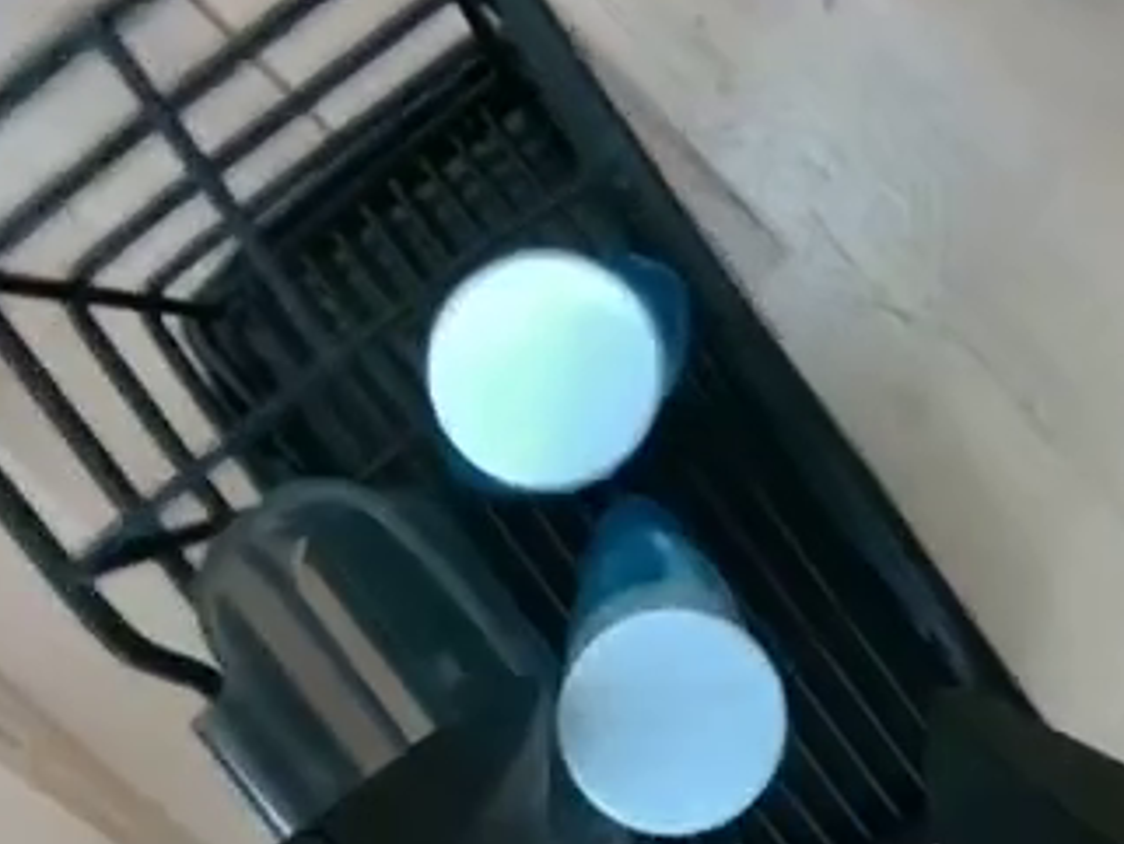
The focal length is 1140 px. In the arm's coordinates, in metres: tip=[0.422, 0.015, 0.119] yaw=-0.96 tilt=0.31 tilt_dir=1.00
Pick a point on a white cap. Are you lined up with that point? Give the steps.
White cap: at (670, 702)
Going straight down, the gripper lands at: (741, 727)
Gap right in the picture ≈ -0.007 m
Gap up in the picture ≈ 0.002 m
Picture right, in the arm's axes = (cos(yaw), sin(yaw)) = (cos(-0.96), sin(-0.96)) = (0.574, -0.819)
Picture up, in the arm's axes = (-sin(yaw), cos(yaw)) = (0.819, 0.574)
Move = gap right * picture right + gap up * picture up = -0.007 * (0.574, -0.819) + 0.002 * (0.819, 0.574) = (-0.002, 0.007) m
New position = tip + move = (0.422, 0.015) + (-0.002, 0.007) = (0.420, 0.022) m
Length of the move = sqrt((-0.002)^2 + 0.007^2) = 0.007 m
Lined up (within 0.02 m)? 0.007 < 0.02, so yes
